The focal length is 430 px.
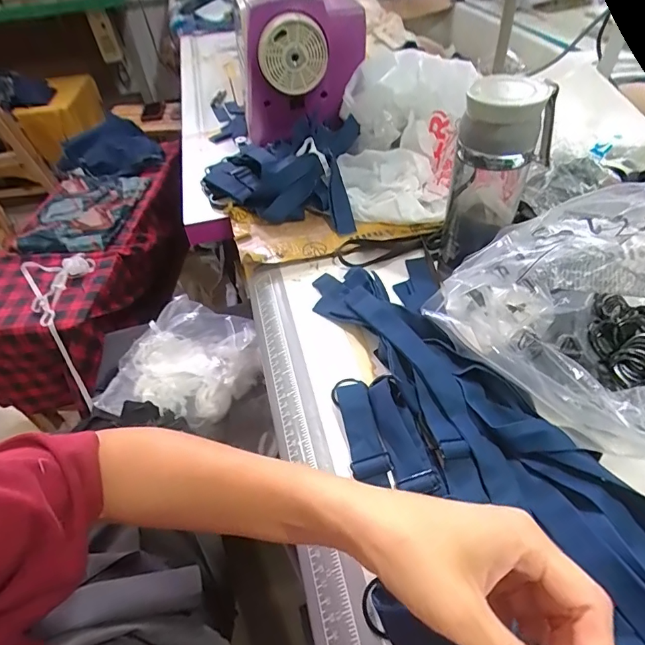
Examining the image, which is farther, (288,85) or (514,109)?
(288,85)

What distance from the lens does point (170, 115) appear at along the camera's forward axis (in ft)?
5.437

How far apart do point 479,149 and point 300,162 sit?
0.275m

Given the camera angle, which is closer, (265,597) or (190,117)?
(190,117)

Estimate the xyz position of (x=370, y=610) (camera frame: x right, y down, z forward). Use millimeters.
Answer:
(31, 186, 280)

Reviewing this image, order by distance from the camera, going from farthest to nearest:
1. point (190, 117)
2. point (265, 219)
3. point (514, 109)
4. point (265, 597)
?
1. point (265, 597)
2. point (190, 117)
3. point (265, 219)
4. point (514, 109)

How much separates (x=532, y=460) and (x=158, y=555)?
44.3cm

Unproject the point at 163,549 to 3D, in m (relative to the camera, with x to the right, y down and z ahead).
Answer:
(-0.195, 0.278, 0.531)

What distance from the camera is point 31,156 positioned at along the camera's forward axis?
1.922m

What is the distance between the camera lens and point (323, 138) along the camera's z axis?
0.597 meters

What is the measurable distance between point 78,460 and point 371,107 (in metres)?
0.549

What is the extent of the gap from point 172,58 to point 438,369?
2394 mm

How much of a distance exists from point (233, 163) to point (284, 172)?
0.156 meters

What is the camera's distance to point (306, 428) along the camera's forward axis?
14.89 inches

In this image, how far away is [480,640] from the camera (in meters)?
0.180

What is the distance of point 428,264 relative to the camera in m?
0.516

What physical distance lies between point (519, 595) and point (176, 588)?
368 mm

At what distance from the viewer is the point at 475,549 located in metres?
0.198

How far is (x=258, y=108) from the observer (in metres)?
0.701

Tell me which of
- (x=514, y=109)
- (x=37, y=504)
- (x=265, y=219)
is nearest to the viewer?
(x=37, y=504)

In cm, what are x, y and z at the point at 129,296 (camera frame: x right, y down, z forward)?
(-48.1, -6.4, 108.0)

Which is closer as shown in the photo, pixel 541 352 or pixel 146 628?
pixel 541 352

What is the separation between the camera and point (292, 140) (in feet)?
2.074
